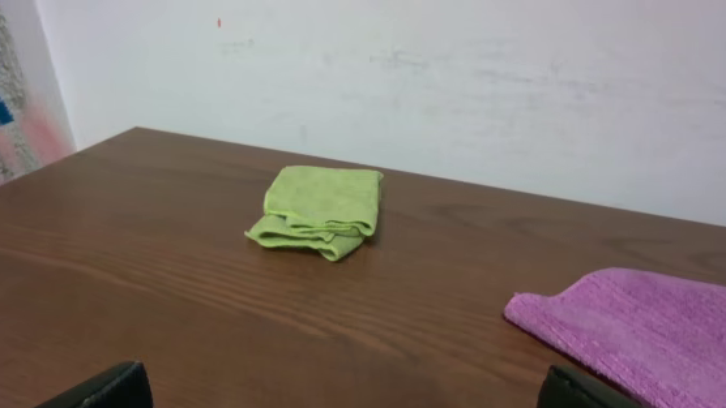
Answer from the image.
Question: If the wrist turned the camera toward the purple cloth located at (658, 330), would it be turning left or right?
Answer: Right

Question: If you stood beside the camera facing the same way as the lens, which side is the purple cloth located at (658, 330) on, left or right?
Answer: Right

